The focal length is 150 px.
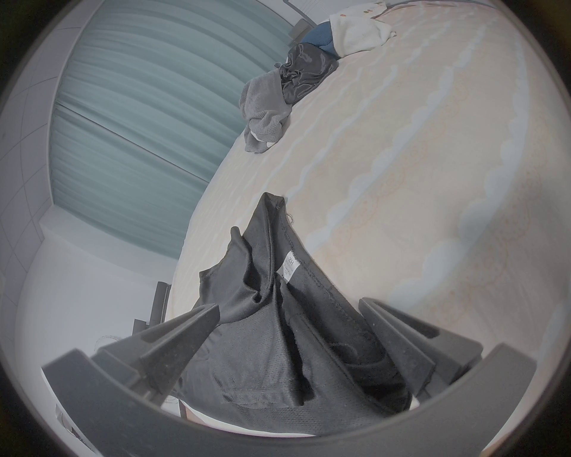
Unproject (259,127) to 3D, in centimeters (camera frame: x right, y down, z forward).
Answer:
(-5.1, -20.4, 27.6)

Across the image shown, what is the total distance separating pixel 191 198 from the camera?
62.51 inches

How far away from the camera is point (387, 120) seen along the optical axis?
0.11m

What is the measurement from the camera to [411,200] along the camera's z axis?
0.253 ft

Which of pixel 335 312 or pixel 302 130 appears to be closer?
pixel 335 312

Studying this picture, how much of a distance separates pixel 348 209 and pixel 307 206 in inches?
1.86

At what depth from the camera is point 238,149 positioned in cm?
67.2

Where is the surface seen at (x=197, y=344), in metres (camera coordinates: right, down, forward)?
(-0.045, 0.059, 0.061)

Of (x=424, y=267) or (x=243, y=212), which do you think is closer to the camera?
(x=424, y=267)

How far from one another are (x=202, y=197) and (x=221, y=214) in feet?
3.28

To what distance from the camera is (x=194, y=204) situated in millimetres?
1651

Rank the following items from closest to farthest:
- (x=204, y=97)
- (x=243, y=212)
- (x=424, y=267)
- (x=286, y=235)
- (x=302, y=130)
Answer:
(x=424, y=267), (x=286, y=235), (x=302, y=130), (x=243, y=212), (x=204, y=97)

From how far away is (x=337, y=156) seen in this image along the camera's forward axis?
0.14 metres

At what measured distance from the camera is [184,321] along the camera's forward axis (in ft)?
0.20

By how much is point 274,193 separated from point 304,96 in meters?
0.29

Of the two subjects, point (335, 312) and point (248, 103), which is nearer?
point (335, 312)

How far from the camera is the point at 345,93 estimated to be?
6.75 inches

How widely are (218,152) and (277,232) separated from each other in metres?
1.53

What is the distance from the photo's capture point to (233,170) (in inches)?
20.60

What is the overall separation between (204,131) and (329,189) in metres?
1.54

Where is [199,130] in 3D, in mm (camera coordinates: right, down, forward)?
(-776, -888, 1145)

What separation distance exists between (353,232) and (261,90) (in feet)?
1.27

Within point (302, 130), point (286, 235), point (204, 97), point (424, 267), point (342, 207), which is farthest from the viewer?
point (204, 97)
